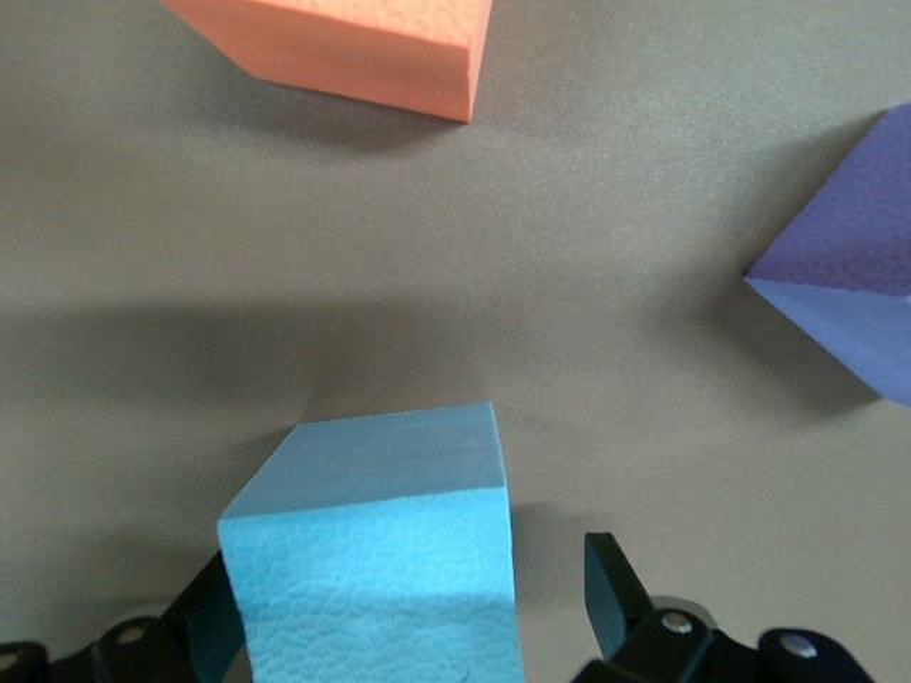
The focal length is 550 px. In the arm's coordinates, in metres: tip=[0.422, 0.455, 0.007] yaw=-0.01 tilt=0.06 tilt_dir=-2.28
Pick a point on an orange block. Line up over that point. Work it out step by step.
Orange block: pixel (400, 53)
Going straight down, the gripper lands at: (422, 544)
Offset right in the image ≈ 0.003 m
Offset up in the image ≈ 0.123 m
Image right, in the arm's axes = (cos(yaw), sin(yaw)) = (cos(-0.01), sin(-0.01)) = (1.000, -0.010)
Image up, in the arm's axes = (-sin(yaw), cos(yaw)) = (0.010, 1.000)
Move = offset right × image right + offset up × image up = 0.003 × (1.000, -0.010) + 0.123 × (0.010, 1.000) = (0.004, 0.123) m
Goal = tip + move = (0.422, 0.455) + (0.004, 0.123) = (0.426, 0.578) m
Distance to move = √(0.004² + 0.123²) = 0.123 m
Already lined up (within 0.02 m)? 0.123 ≥ 0.02, so no
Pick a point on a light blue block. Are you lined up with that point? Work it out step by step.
Light blue block: pixel (365, 541)
Going straight down, the gripper lands at: (422, 544)
Offset right in the image ≈ -0.006 m
Offset up in the image ≈ 0.030 m
Image right, in the arm's axes = (cos(yaw), sin(yaw)) = (cos(-0.01), sin(-0.01)) = (1.000, -0.010)
Image up, in the arm's axes = (-sin(yaw), cos(yaw)) = (0.010, 1.000)
Move = offset right × image right + offset up × image up = -0.006 × (1.000, -0.010) + 0.030 × (0.010, 1.000) = (-0.006, 0.030) m
Goal = tip + move = (0.422, 0.455) + (-0.006, 0.030) = (0.416, 0.485) m
Distance to move = √((-0.006)² + 0.030²) = 0.031 m
Lined up (within 0.02 m)? 0.031 ≥ 0.02, so no
